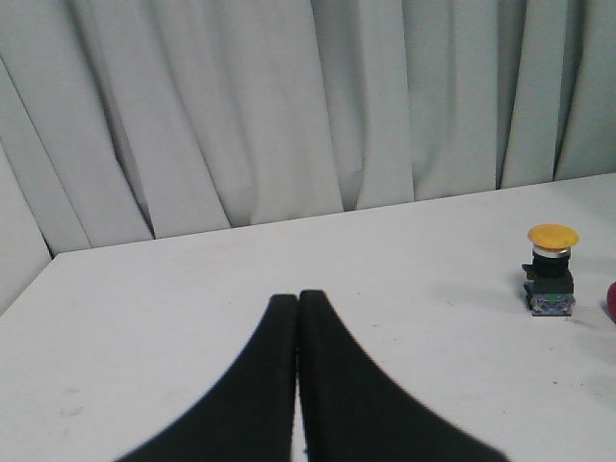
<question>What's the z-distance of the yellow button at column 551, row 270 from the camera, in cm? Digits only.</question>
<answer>40.3</answer>
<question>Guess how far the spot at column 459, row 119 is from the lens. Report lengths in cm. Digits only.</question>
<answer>61.9</answer>
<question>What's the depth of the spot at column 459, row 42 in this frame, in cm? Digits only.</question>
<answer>57.3</answer>
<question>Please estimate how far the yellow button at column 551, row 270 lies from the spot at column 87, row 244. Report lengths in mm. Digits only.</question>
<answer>582</answer>
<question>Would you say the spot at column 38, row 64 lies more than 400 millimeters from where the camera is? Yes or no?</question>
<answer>yes</answer>
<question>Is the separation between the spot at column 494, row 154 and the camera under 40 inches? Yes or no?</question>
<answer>yes</answer>
